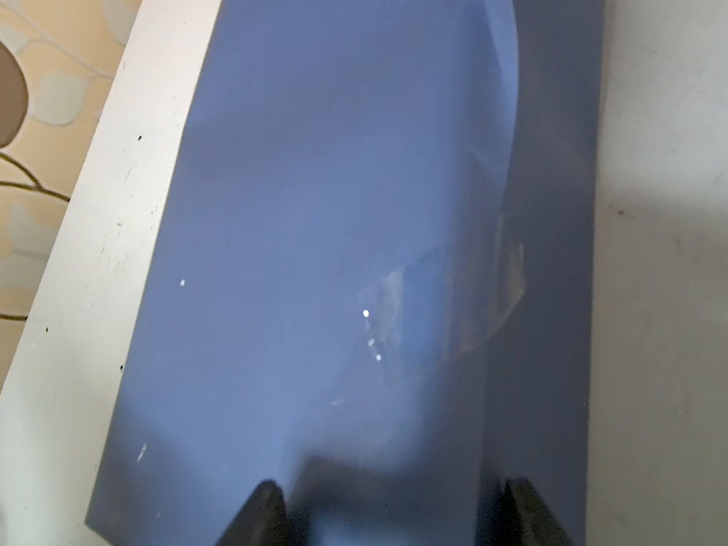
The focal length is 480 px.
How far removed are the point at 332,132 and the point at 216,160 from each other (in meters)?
0.055

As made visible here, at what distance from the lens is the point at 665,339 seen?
0.414ft

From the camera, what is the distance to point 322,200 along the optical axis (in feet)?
0.371

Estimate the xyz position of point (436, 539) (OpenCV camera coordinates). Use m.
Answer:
(0.012, 0.039, 0.079)

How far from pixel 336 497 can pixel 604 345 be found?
3.52 inches

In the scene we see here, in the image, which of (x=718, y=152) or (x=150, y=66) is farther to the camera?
(x=150, y=66)

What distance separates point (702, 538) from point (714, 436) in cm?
2.2

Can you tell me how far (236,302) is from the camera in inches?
5.14

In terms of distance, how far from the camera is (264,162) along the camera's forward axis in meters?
0.135

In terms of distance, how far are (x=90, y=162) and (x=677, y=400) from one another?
572mm

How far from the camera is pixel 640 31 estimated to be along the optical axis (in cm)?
14.5

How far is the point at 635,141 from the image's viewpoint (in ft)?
0.460

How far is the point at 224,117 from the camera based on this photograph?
15.6cm

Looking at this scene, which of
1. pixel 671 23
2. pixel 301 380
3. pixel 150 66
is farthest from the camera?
pixel 150 66

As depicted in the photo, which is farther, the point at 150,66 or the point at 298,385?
the point at 150,66

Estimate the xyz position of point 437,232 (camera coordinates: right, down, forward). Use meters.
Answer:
(0.014, -0.007, 0.089)

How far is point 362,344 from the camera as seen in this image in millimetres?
95

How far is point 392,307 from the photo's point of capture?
0.303 feet

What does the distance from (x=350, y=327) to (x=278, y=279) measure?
2.9 cm

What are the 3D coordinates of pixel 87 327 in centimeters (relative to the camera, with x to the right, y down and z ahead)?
(-22.9, 4.1, 42.1)

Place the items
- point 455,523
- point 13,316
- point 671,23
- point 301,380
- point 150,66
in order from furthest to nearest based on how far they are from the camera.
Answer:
point 13,316 → point 150,66 → point 671,23 → point 301,380 → point 455,523

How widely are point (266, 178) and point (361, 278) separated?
0.049m

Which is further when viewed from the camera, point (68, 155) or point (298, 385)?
point (68, 155)
